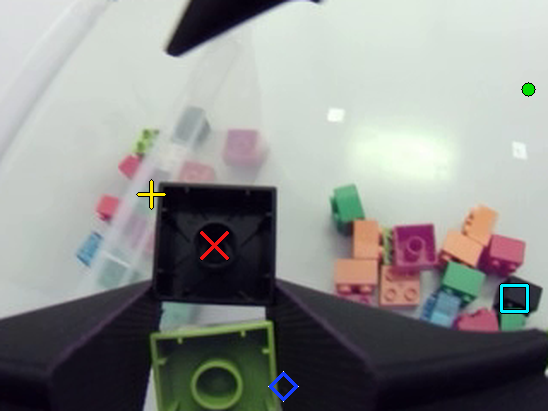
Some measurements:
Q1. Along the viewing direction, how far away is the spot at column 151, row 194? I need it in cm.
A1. I'd say 17.8cm.

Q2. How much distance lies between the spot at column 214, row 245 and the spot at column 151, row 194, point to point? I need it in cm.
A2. About 8.1cm.

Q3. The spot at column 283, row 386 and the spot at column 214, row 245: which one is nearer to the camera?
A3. The closer one is the spot at column 283, row 386.

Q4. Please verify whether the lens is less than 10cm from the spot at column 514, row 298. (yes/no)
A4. no

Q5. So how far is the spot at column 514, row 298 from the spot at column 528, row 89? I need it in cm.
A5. Around 24.4cm.

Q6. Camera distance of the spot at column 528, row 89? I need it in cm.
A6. Around 35.3cm.

